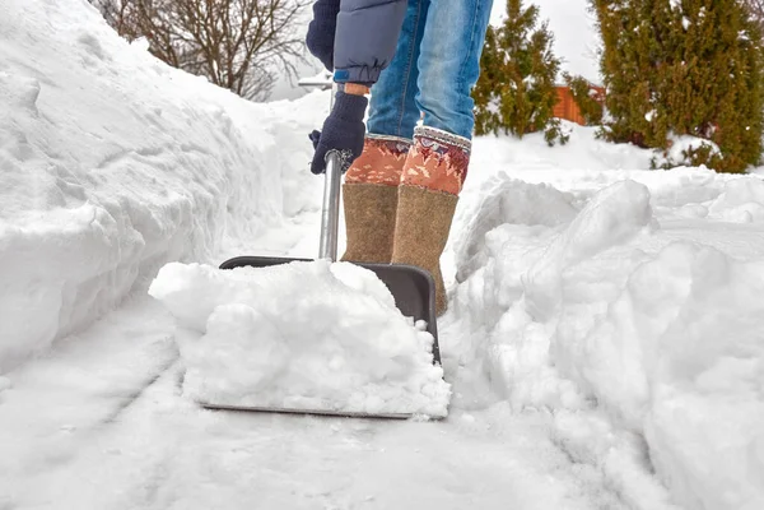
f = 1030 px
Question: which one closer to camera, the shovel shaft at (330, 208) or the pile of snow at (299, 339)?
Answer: pile of snow

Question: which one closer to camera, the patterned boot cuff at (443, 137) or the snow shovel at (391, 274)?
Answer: snow shovel

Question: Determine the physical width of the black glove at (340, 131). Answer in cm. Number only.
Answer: 8.1

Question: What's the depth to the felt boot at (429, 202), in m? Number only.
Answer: 2.050

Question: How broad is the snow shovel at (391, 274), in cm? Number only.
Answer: 45.6

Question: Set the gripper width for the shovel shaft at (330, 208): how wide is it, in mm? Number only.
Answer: 31

